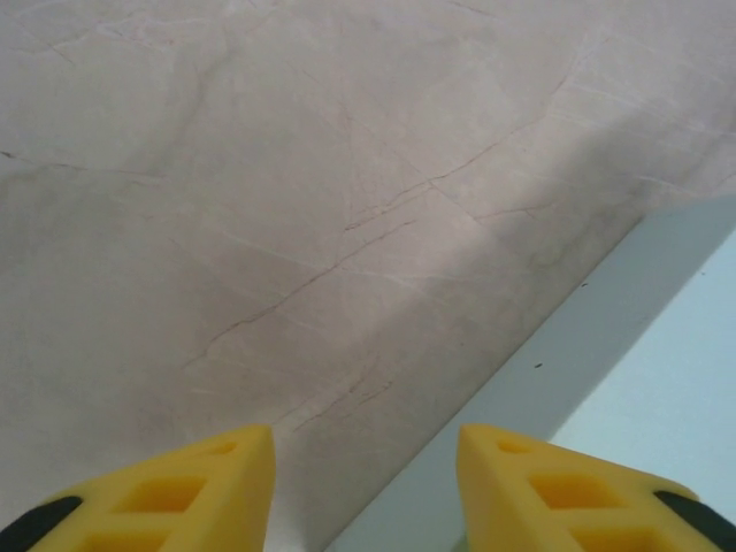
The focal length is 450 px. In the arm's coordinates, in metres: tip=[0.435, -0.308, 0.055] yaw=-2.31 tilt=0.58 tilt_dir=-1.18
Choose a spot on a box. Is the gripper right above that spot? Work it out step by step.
Box: pixel (677, 391)
Spot straight below the gripper: (333, 413)
Error right in the image ≈ 0.071 m
Error up in the image ≈ 0.009 m
Image right, in the arm's axes = (cos(yaw), sin(yaw)) = (cos(-2.31), sin(-2.31)) = (-0.674, -0.739)
Image up, in the arm's axes = (-sin(yaw), cos(yaw)) = (0.739, -0.674)
Move = error right × image right + error up × image up = 0.071 × (-0.674, -0.739) + 0.009 × (0.739, -0.674) = (-0.041, -0.059) m
Target = tip + move = (0.435, -0.308) + (-0.041, -0.059) = (0.394, -0.367) m
Distance to move = √((-0.041)² + (-0.059)²) = 0.072 m
Lined up (within 0.02 m)? 0.072 ≥ 0.02, so no
